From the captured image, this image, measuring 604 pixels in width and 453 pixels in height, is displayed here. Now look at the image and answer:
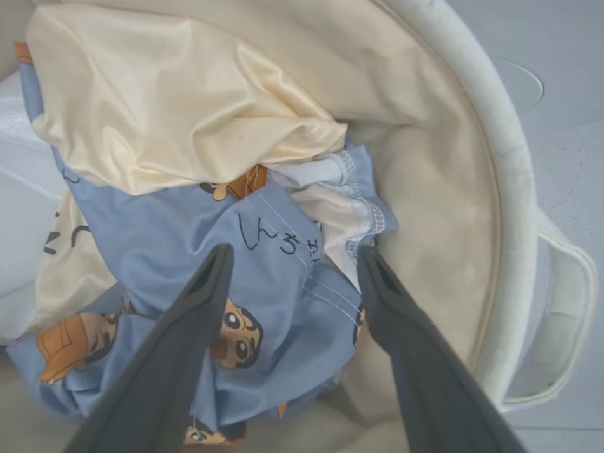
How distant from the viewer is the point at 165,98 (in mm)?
130

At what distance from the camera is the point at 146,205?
14.9 cm

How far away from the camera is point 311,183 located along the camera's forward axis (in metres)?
0.15

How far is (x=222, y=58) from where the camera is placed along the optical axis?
0.12 metres

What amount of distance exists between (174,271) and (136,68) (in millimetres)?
89

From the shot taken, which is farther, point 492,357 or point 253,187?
point 253,187

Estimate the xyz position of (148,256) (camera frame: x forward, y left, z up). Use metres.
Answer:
(0.147, 0.073, -0.014)

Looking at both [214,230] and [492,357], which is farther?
[214,230]

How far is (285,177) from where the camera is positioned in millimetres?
148

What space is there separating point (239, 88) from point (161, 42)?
0.113 feet

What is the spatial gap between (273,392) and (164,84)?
137 mm

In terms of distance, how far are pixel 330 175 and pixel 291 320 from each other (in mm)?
68

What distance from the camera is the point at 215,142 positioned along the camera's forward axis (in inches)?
5.45

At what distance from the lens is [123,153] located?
137 mm

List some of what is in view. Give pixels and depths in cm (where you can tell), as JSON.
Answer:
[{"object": "cream-yellow garment", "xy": [174, 105], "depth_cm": 13.1}, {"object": "blue printed garment", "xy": [155, 238], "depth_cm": 14.7}, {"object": "clothes", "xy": [269, 252], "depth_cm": 13.8}, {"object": "basket", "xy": [511, 188]}]

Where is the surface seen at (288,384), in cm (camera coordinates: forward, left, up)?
(13.4, 0.6, -6.7)

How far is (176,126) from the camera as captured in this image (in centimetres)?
13.4
